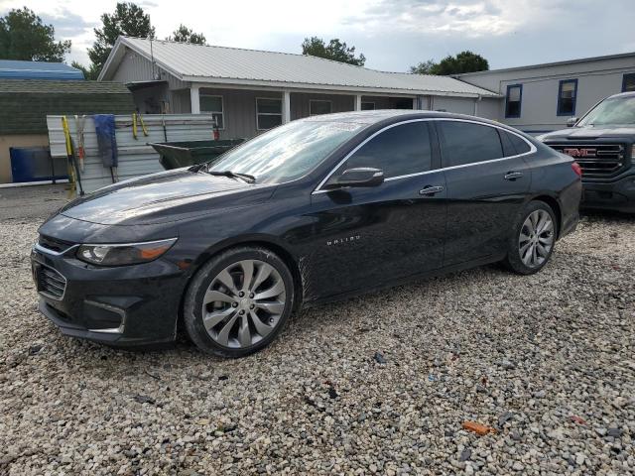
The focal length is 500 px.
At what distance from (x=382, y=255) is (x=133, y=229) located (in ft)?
5.92

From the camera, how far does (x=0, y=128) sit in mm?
13555

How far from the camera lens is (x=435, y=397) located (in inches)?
113

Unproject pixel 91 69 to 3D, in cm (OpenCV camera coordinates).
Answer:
(-1976, -1472, 4378)

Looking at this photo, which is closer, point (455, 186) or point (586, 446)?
point (586, 446)

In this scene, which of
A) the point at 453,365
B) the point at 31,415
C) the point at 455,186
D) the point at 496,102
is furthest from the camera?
the point at 496,102

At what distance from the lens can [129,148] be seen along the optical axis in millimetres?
11961

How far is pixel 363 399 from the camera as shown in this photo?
2859 mm

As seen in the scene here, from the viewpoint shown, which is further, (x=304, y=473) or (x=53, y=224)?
(x=53, y=224)

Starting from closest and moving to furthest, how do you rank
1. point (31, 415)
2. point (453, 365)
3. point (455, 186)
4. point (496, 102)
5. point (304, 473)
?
point (304, 473) → point (31, 415) → point (453, 365) → point (455, 186) → point (496, 102)

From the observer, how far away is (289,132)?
440cm

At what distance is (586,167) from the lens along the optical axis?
752 centimetres

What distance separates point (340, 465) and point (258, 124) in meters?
17.1

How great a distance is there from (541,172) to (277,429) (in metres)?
3.66

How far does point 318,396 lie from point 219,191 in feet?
4.87

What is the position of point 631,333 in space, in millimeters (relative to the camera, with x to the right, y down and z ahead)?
(2305, 703, 3672)

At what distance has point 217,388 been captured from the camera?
297 centimetres

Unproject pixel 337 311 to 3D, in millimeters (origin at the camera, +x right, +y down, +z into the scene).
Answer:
(167, 607, 4105)

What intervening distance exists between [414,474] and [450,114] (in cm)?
314

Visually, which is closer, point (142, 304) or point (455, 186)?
point (142, 304)

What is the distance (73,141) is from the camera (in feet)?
36.8

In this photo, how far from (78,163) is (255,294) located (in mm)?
9705

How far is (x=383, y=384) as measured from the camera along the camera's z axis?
301 centimetres
